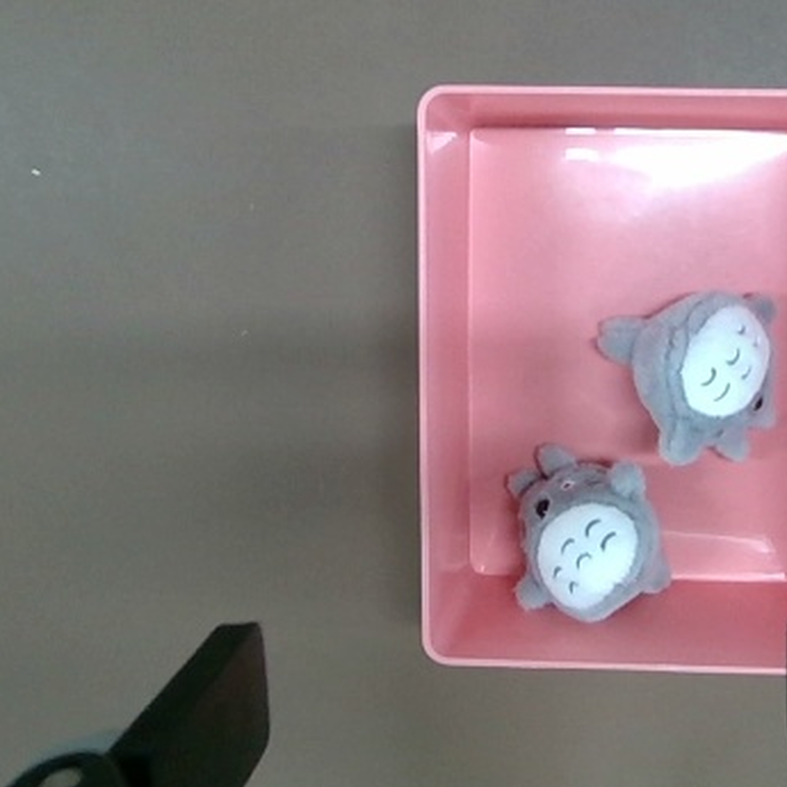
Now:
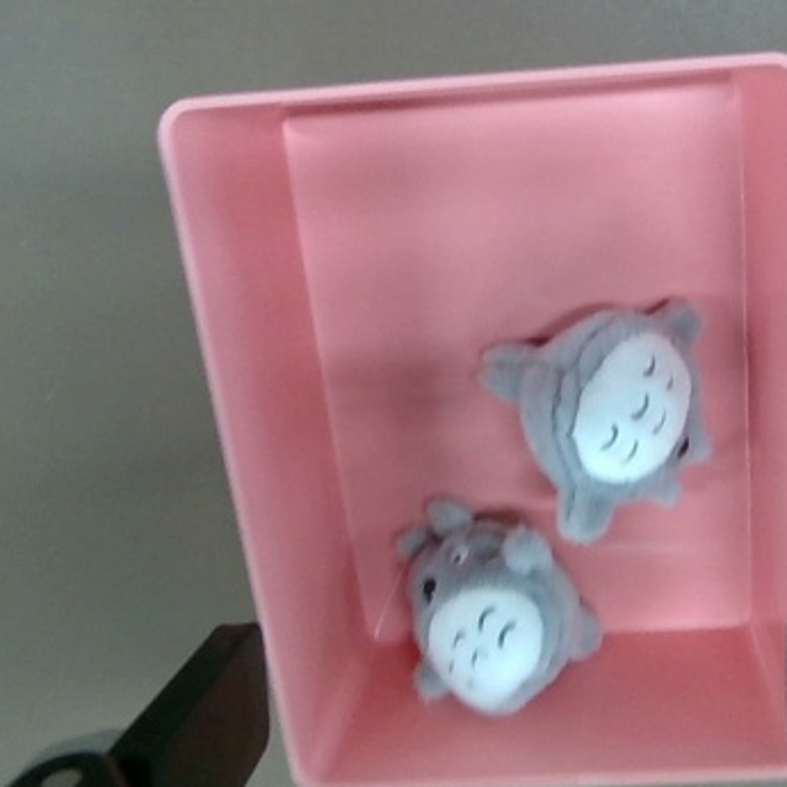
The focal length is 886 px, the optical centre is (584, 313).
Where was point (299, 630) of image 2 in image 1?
[438, 526]
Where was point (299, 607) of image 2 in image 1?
[440, 508]
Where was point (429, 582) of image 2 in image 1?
[543, 502]
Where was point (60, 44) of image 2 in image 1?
[312, 59]
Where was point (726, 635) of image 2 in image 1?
[773, 587]
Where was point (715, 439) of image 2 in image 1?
[779, 411]
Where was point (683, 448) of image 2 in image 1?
[758, 404]
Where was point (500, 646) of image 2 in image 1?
[602, 550]
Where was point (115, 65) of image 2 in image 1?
[351, 78]
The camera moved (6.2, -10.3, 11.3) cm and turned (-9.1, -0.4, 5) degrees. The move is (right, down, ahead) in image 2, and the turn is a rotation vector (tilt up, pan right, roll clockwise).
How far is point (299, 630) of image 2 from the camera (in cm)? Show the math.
In image 1: (438, 526)
Lens distortion: small
Without the rotation = (438, 526) rotated by (9.1, 0.4, -5) degrees = (461, 393)
Shift in y = 393 - 630 = -237 px
Pixels from centre = 393 - 313 = 80 px
Depth = (focal length * move down - pixels from centre * move ahead) / shift = (886 * (-10.3) - 80 * 11.3) / (-237) = (-9125.8 - 904) / (-237) = -10029.8 / (-237) = 42.3 cm
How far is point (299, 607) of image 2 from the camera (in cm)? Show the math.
In image 1: (440, 508)
Lens distortion: small
Without the rotation = (440, 508) rotated by (9.1, 0.4, -5) degrees = (461, 375)
Shift in y = 375 - 607 = -232 px
Pixels from centre = 375 - 313 = 62 px
Depth = (focal length * move down - pixels from centre * move ahead) / shift = (886 * (-10.3) - 62 * 11.3) / (-232) = (-9125.8 - 700.6) / (-232) = -9826.4 / (-232) = 42.4 cm
